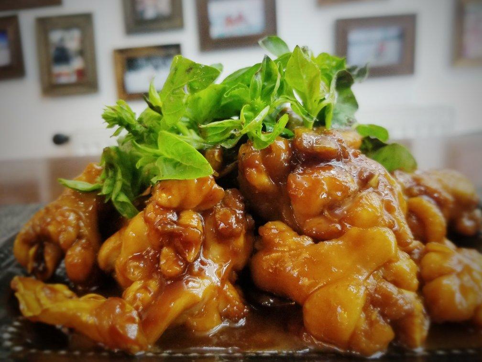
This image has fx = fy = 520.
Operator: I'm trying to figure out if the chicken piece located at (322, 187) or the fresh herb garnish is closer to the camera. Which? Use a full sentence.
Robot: Checking the chicken piece located at (322, 187) against the fresh herb garnish, the one with less depth is the chicken piece.
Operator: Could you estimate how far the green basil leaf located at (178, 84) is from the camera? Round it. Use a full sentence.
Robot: The z-distance from the camera to the green basil leaf located at (178, 84) is 18 centimetres.
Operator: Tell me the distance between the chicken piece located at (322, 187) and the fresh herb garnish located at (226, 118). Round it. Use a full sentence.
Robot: The Euclidean distance from the chicken piece located at (322, 187) to the fresh herb garnish located at (226, 118) measures 5 centimetres.
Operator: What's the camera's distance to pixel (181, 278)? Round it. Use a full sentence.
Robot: The z-distance from the camera to pixel (181, 278) is 17 centimetres.
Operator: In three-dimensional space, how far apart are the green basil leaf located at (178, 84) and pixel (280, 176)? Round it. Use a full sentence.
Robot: From the green basil leaf located at (178, 84) to pixel (280, 176) it is 5 centimetres.
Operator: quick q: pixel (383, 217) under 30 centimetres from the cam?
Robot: Yes.
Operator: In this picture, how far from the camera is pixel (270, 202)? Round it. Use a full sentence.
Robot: Pixel (270, 202) has a depth from the camera of 19 centimetres.
